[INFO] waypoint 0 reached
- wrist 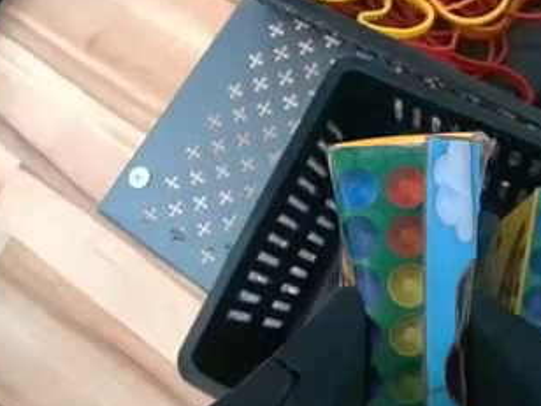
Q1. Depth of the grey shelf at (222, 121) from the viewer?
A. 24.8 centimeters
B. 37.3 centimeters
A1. A

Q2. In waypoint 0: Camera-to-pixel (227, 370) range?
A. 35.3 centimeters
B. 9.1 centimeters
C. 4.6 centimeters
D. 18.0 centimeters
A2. D

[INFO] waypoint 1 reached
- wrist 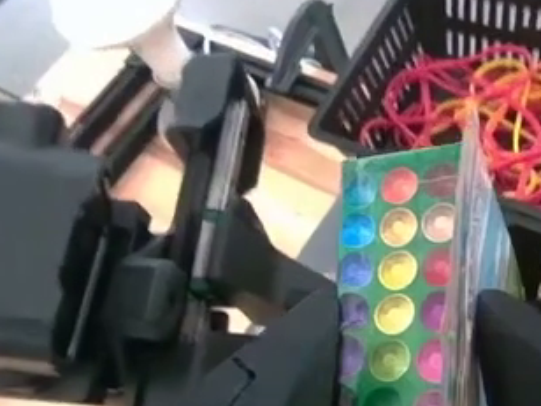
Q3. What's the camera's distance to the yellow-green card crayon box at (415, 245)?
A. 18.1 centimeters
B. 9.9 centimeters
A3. B

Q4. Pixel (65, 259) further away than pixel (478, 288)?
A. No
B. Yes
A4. B

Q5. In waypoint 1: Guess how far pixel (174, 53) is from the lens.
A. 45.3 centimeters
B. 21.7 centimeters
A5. A

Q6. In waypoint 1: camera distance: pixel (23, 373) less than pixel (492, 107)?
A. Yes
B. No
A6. A

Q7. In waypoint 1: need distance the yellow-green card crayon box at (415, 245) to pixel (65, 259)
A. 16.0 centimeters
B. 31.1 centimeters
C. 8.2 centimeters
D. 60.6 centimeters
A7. C

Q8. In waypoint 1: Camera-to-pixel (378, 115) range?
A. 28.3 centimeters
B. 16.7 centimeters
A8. A

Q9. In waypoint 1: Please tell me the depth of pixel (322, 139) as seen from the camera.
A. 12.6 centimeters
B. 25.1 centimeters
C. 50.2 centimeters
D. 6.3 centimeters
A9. B

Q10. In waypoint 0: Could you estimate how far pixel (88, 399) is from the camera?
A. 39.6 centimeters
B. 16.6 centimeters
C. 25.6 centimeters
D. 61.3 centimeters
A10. A

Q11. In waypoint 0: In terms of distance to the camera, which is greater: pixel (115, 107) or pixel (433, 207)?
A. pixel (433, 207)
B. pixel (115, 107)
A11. B

